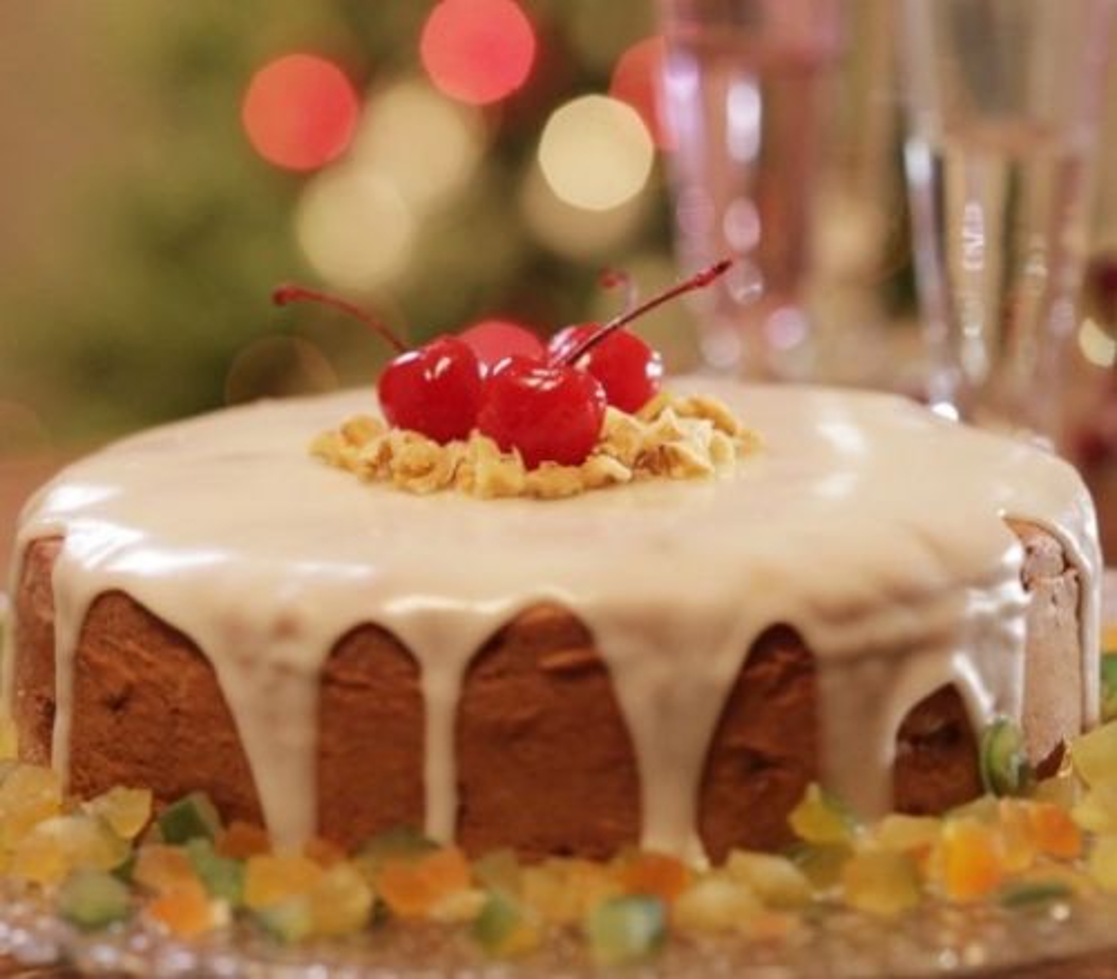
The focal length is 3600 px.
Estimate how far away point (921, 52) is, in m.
0.862
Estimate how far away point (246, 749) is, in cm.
61.3
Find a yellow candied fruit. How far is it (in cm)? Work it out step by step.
Location: (65, 848)
Endpoints: (12, 859), (123, 841)
Apparent span = √((123 − 12)² + (859 − 841)²) = 112 px
Actual span ≈ 1.9 cm
Depth = focal length × actual span ÷ apparent span = 3600 × 1.9 ÷ 112 = 61.1 cm
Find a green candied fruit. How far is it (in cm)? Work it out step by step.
Location: (1004, 758)
Endpoints: (997, 718), (1008, 794)
Apparent span = √((1008 − 997)² + (794 − 718)²) = 77 px
Actual span ≈ 1.3 cm
Depth = focal length × actual span ÷ apparent span = 3600 × 1.3 ÷ 77 = 60.8 cm
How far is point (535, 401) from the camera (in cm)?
64.2
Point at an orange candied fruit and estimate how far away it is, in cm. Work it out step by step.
Location: (423, 881)
Endpoints: (383, 897), (468, 863)
Apparent span = √((468 − 383)² + (897 − 863)²) = 92 px
Actual span ≈ 1.5 cm
Depth = focal length × actual span ÷ apparent span = 3600 × 1.5 ÷ 92 = 58.7 cm
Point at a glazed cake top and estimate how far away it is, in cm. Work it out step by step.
Location: (602, 557)
Endpoints: (21, 539), (1093, 575)
Apparent span = √((1093 − 21)² + (575 − 539)²) = 1073 px
Actual span ≈ 18.3 cm
Depth = focal length × actual span ÷ apparent span = 3600 × 18.3 ÷ 1073 = 61.4 cm
